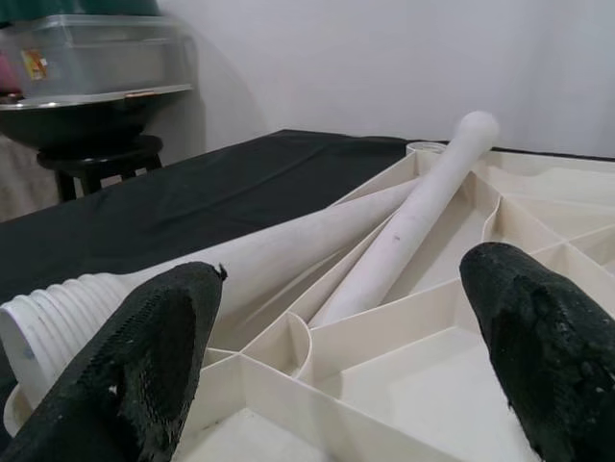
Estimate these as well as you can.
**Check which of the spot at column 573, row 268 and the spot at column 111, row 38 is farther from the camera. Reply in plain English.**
That would be the spot at column 111, row 38.

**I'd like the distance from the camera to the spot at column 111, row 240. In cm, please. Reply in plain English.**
The camera is 34.7 cm from the spot at column 111, row 240.

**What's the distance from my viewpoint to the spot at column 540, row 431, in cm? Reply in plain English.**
Approximately 6.9 cm.

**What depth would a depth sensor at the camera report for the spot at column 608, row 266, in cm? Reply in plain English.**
The depth is 23.7 cm.

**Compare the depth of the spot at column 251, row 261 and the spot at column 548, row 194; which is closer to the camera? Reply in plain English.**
The spot at column 251, row 261 is nearer.

